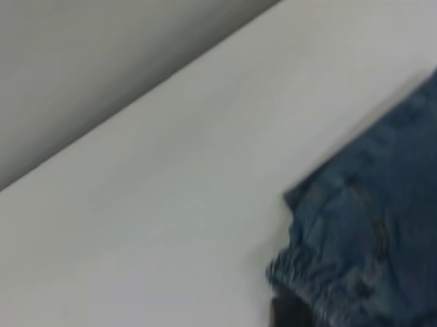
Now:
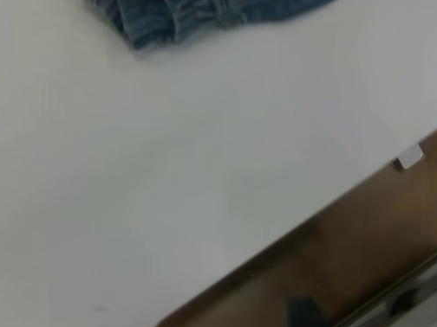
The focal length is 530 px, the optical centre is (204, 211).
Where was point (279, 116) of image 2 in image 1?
out of view
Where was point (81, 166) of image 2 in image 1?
out of view
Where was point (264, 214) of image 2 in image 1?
out of view
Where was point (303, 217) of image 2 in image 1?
out of view
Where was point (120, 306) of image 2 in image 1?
out of view
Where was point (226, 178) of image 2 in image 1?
out of view
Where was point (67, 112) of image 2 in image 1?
out of view
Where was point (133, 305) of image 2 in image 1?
out of view
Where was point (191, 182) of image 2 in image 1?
out of view
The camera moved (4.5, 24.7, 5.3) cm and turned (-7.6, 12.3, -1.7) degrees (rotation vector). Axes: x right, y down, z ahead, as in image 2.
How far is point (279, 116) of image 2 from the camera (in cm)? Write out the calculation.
In image 1: out of view, so can't triangulate
Estimated depth ≈ 44.4 cm
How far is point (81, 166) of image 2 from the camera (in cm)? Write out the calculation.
In image 1: out of view, so can't triangulate
Estimated depth ≈ 42.9 cm
